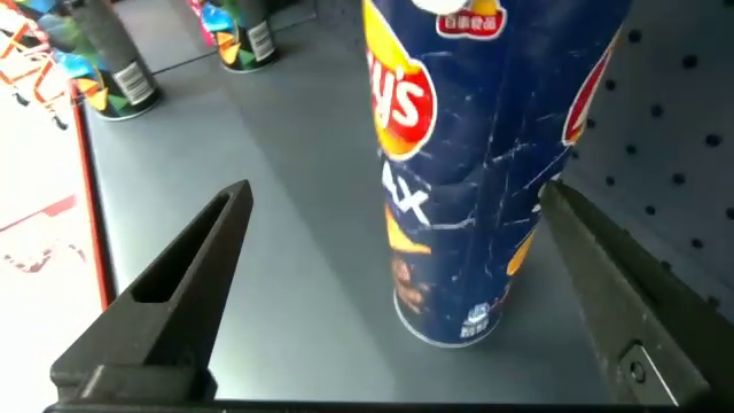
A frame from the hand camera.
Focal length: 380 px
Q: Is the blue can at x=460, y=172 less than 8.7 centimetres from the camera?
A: No.
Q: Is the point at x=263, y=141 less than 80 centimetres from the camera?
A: Yes.
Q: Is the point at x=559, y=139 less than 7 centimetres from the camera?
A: No.
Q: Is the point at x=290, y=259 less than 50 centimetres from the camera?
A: Yes.
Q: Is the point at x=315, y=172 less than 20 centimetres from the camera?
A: No.
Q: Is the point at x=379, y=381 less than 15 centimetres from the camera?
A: No.
